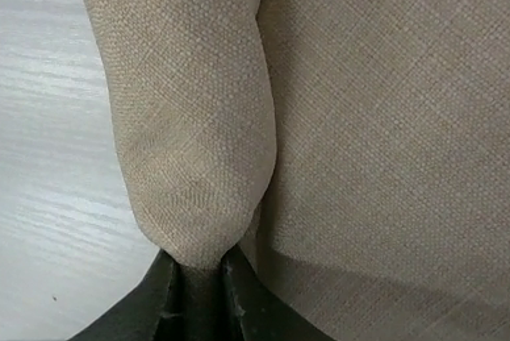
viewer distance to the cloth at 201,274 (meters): 0.131
